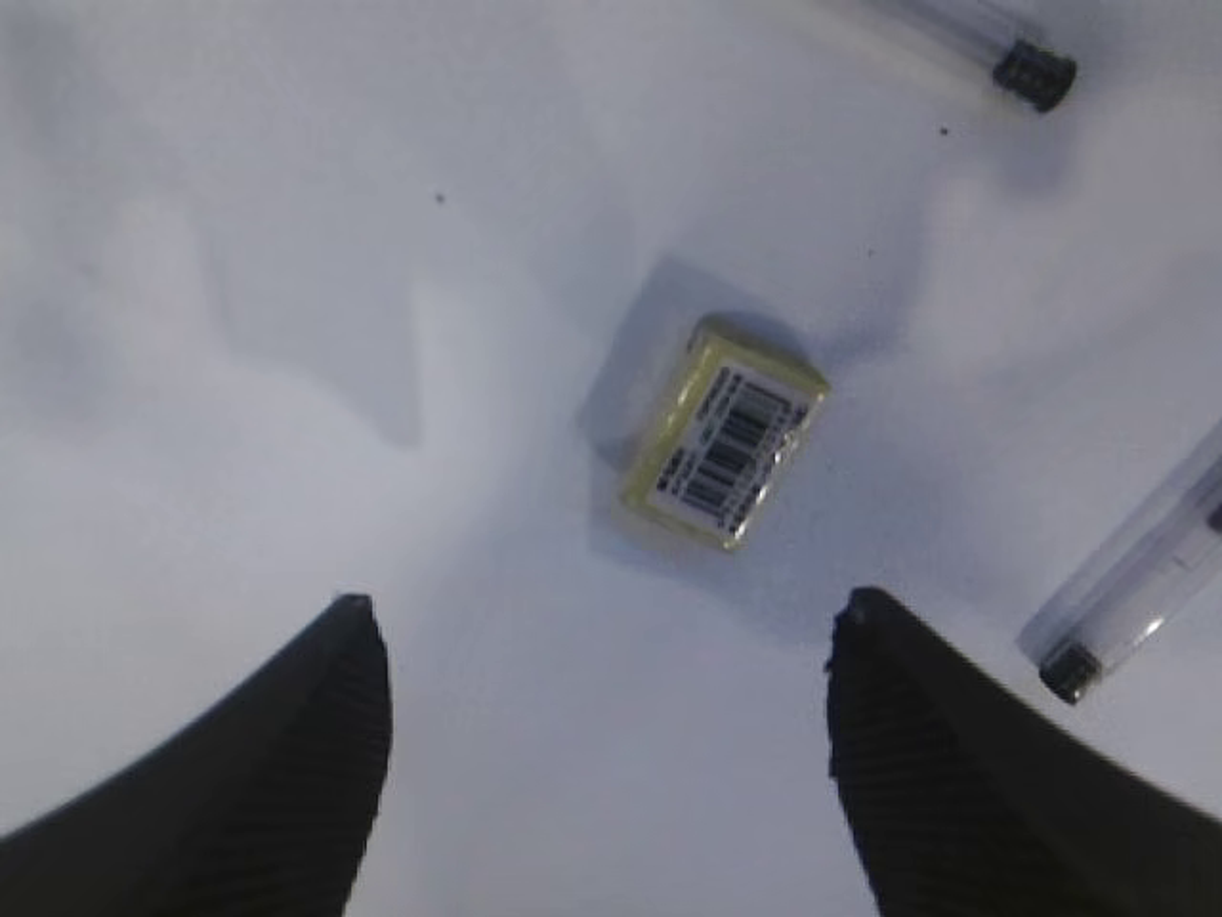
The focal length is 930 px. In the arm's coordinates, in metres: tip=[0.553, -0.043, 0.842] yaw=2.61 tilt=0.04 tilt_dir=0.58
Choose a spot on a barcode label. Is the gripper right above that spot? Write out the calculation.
Barcode label: pixel (726, 455)
Spot straight below the gripper: (605, 457)
Offset right in the image ≈ 0.019 m
Offset up in the image ≈ 0.007 m
Image right, in the arm's axes = (cos(yaw), sin(yaw)) = (cos(2.61), sin(2.61)) = (-0.862, 0.507)
Image up, in the arm's axes = (-sin(yaw), cos(yaw)) = (-0.507, -0.862)
Move = offset right × image right + offset up × image up = 0.019 × (-0.862, 0.507) + 0.007 × (-0.507, -0.862) = (-0.020, 0.004) m
New position = tip + move = (0.553, -0.043) + (-0.020, 0.004) = (0.533, -0.039) m
Length of the move = √((-0.020)² + 0.004²) = 0.02040 m
Lined up (within 0.02 m)? 0.02040 ≥ 0.02, so no
